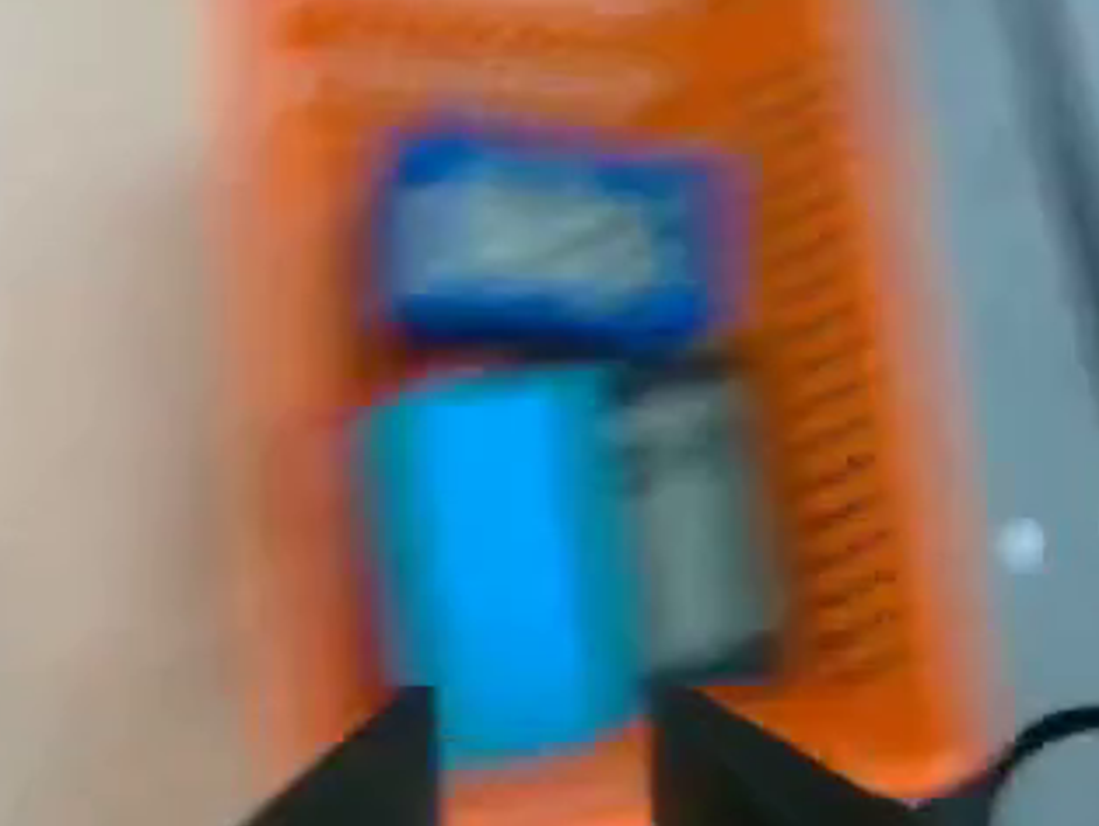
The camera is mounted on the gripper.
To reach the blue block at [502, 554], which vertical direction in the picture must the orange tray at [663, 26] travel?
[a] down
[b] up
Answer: a
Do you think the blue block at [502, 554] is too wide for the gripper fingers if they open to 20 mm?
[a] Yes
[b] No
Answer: a
